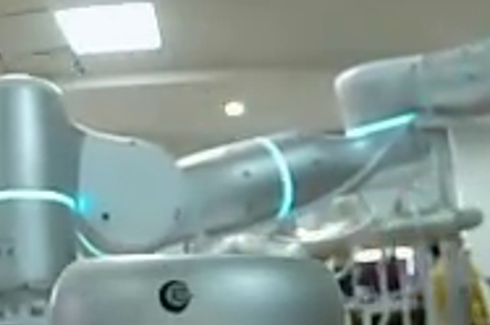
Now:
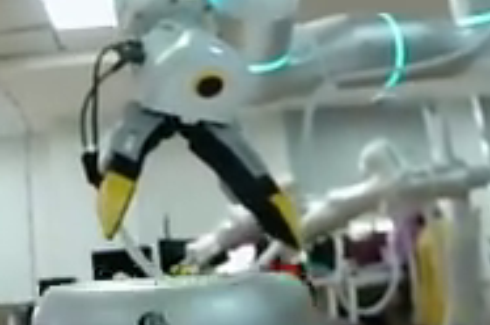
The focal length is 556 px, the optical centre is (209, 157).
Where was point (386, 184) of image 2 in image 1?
[355, 230]
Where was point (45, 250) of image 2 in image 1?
hidden
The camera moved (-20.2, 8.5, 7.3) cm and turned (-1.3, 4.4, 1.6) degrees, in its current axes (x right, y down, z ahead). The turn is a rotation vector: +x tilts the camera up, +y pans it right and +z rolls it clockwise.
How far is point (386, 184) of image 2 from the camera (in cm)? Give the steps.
Same point in image 1: (355, 230)
Lens distortion: too large to triangulate
Depth ≈ 156.0 cm
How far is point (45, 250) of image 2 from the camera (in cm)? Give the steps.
Same point in image 1: hidden, so can't triangulate
Depth ≈ 460.6 cm
